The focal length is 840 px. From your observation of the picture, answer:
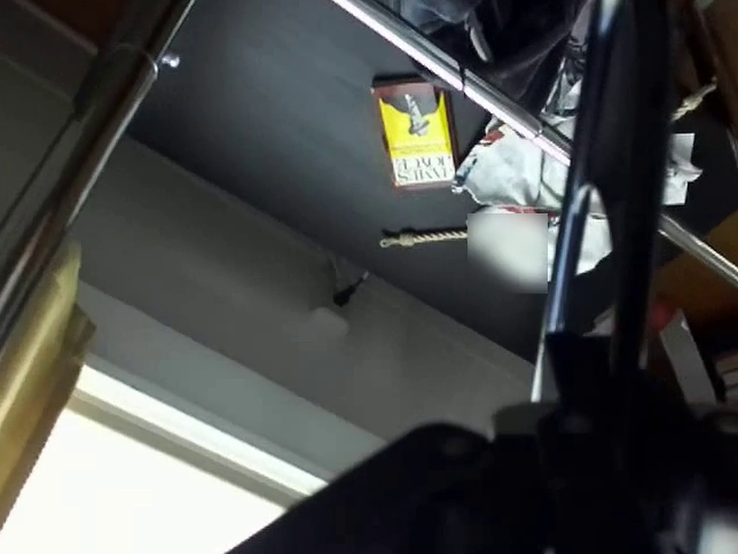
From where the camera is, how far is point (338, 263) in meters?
1.680

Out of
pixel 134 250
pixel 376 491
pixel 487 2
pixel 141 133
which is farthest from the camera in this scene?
pixel 134 250

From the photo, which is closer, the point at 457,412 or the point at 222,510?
the point at 222,510

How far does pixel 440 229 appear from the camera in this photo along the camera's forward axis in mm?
1332

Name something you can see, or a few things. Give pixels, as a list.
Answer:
- hanger (633,112)

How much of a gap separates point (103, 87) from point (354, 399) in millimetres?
1159

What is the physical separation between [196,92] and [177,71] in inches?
1.50

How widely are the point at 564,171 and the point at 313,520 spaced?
1.125 metres

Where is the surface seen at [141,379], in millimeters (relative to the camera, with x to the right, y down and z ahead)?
(-316, 144, 1202)

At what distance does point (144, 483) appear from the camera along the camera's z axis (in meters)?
1.161

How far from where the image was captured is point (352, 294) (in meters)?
1.701

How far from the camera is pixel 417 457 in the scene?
0.116 m

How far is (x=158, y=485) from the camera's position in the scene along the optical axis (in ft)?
3.838

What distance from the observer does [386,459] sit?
117 millimetres

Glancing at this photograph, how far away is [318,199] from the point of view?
131.6 centimetres

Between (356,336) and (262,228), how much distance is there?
0.278m

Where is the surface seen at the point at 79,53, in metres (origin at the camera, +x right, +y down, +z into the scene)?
(-0.535, -0.416, 1.625)

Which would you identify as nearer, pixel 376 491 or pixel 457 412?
pixel 376 491
